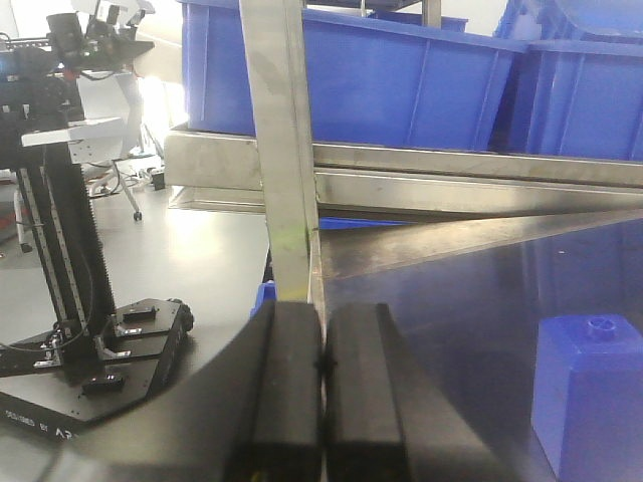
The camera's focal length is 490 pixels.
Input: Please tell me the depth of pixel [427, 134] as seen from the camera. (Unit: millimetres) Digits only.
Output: 698
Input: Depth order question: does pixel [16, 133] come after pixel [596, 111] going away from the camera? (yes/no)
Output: Yes
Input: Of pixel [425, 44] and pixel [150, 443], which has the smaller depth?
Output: pixel [150, 443]
